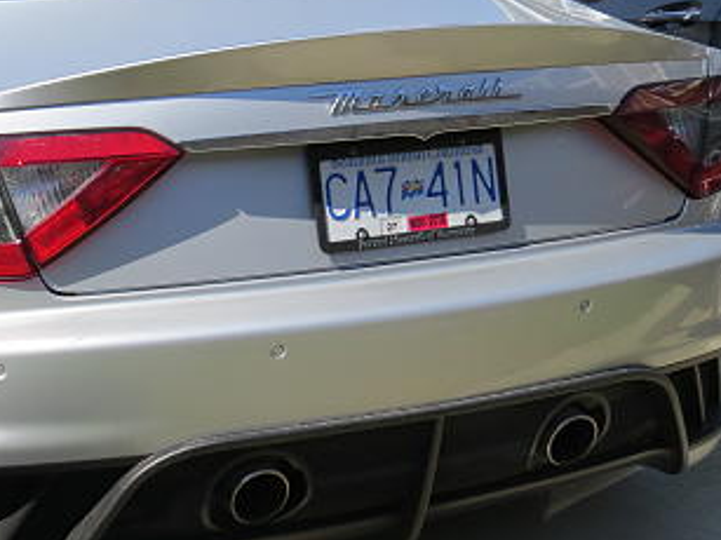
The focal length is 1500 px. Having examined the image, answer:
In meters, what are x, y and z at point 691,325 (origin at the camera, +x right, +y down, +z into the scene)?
(0.63, 0.10, 2.96)

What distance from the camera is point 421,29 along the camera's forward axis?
272 cm

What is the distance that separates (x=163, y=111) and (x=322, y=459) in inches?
26.3

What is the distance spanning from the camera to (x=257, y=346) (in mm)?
2457

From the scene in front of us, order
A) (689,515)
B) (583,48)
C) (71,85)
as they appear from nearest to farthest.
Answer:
1. (71,85)
2. (583,48)
3. (689,515)

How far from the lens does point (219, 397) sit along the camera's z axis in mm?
2451

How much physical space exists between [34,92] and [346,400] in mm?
732

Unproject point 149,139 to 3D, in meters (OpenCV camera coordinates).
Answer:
(-0.34, -0.21, 2.40)

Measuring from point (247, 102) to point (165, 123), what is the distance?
0.49 feet

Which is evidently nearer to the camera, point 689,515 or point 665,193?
point 665,193

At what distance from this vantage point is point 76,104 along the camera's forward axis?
2.38m

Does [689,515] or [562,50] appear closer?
[562,50]

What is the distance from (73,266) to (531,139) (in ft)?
2.92

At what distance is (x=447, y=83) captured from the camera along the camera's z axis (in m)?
2.63

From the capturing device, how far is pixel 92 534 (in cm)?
245

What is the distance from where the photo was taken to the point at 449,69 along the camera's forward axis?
8.70ft

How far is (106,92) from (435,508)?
98 cm

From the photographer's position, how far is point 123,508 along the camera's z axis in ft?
8.07

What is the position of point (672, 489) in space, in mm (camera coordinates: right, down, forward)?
(739, 520, 3691)

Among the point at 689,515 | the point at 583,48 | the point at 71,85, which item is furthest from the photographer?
the point at 689,515

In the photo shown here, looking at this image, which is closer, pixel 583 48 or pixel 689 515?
pixel 583 48

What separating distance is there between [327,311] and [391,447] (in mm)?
302

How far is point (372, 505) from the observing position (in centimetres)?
273
